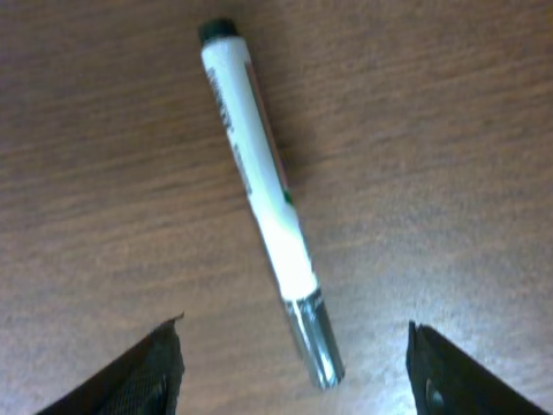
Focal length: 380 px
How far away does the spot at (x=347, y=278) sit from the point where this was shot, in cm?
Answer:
I'd say 15.3 centimetres.
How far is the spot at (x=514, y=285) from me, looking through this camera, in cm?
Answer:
15.2 centimetres.
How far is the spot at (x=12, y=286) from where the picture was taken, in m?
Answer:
It's 0.159 metres away.
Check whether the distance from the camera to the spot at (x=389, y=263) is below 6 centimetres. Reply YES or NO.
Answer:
NO
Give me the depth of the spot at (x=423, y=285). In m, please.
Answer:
Close to 0.153 metres.
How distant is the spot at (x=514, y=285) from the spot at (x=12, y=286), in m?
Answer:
Approximately 0.209 metres.
